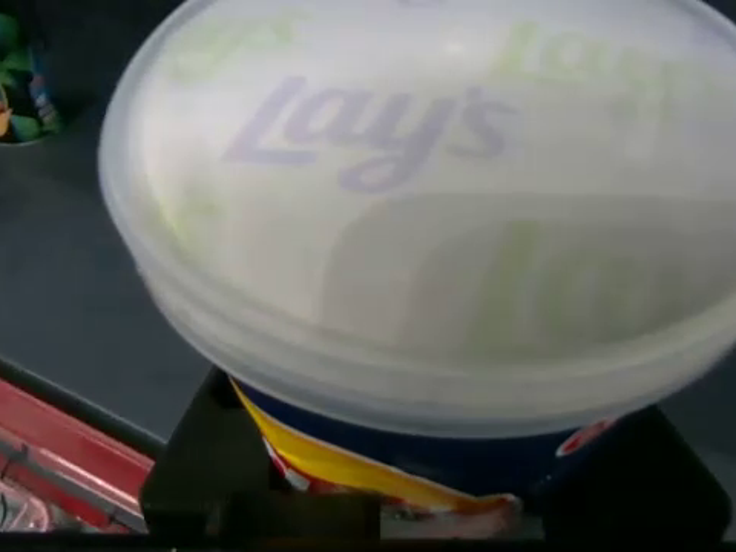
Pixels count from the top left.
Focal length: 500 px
Q: From this vantage point, how far off is pixel (x=109, y=235)?
A: Around 37.5 cm.
Q: How far is pixel (x=86, y=195) from where the picture was taken?
A: About 39.9 cm.
Q: does pixel (x=51, y=256) sit further than 60 cm away from the lens
A: No.
Q: How far are pixel (x=51, y=256) and pixel (x=94, y=331) from each other?
A: Close to 8.0 cm.
Q: Estimate the distance that separates pixel (x=109, y=235) and pixel (x=86, y=195).
A: Just about 5.2 cm.
